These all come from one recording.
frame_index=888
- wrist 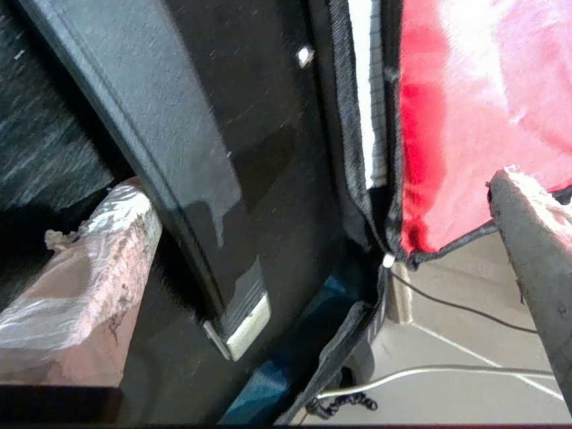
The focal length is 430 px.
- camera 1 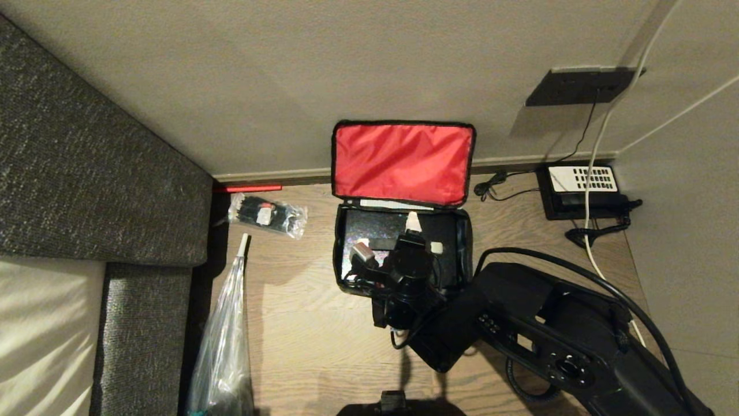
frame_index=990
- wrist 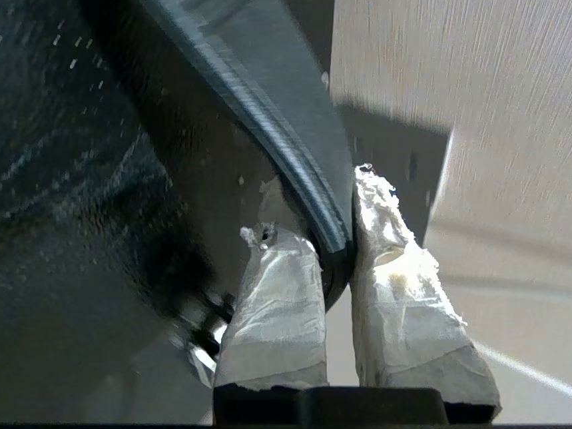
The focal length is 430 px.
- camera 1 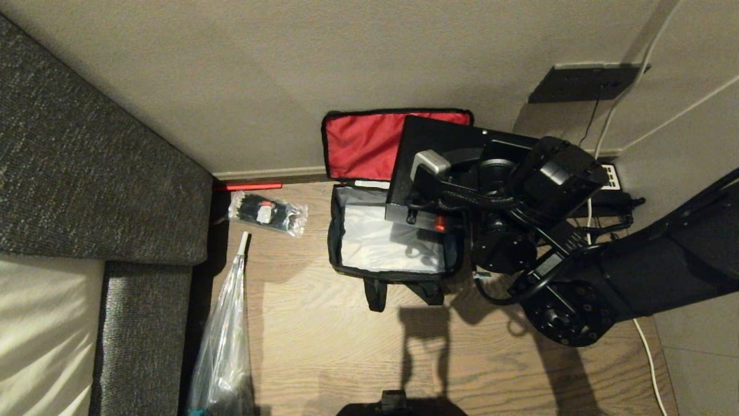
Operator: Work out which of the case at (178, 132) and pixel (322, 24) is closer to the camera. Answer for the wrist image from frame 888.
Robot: the case at (178, 132)
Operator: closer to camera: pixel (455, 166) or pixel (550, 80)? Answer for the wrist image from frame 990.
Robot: pixel (550, 80)
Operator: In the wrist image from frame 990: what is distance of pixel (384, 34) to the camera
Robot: 24.2 centimeters
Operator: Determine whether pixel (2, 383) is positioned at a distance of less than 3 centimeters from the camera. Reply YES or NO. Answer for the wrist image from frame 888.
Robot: NO
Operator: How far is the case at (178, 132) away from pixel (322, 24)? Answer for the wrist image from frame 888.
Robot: 8.1 centimeters
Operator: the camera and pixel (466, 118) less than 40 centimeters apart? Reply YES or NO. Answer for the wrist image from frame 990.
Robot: YES
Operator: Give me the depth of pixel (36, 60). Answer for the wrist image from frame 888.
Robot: 9.7 centimeters
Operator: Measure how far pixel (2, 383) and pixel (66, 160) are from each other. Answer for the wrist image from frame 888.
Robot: 6.3 centimeters
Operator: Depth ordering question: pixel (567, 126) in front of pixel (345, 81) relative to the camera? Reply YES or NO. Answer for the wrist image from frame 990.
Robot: YES
